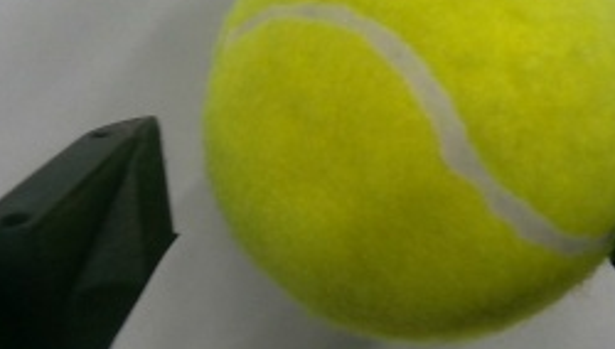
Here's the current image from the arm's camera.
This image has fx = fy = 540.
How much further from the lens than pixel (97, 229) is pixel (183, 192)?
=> ~4.8 cm
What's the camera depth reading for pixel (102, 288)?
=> ~7.8 cm
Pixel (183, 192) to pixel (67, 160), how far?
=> ~4.4 cm
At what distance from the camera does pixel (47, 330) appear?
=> ~7.0 cm
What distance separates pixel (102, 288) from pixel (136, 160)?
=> ~2.0 cm
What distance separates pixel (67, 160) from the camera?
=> ~8.2 cm
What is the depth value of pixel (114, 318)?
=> ~8.2 cm
